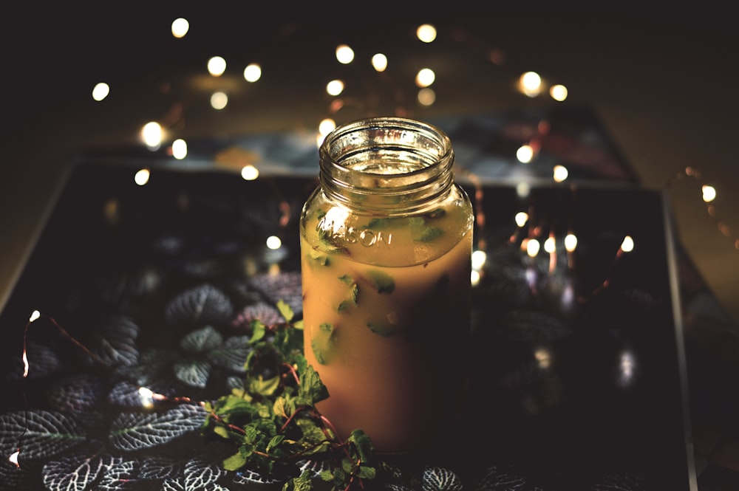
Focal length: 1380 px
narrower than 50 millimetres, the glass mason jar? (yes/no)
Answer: no
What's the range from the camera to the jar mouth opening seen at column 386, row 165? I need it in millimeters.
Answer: 725
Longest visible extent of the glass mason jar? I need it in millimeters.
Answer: 168
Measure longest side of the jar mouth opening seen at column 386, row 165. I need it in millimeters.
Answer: 69
